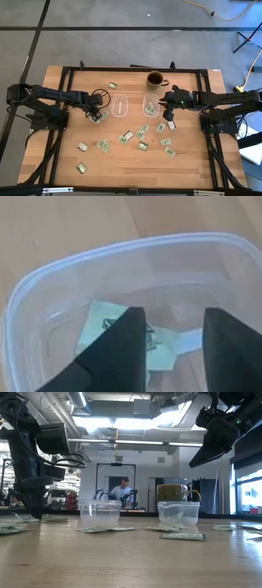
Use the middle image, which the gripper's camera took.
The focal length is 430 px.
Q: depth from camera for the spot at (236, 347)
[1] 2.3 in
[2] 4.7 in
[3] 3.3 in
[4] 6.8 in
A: [3] 3.3 in
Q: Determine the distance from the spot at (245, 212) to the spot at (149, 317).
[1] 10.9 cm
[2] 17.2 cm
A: [1] 10.9 cm
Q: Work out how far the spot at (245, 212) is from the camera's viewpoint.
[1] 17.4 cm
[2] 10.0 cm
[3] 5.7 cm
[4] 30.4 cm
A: [4] 30.4 cm
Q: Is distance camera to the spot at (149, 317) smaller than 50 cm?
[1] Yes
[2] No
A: [1] Yes
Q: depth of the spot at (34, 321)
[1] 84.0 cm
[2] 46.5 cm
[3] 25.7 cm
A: [3] 25.7 cm
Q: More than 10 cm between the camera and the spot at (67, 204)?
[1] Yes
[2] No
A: [1] Yes
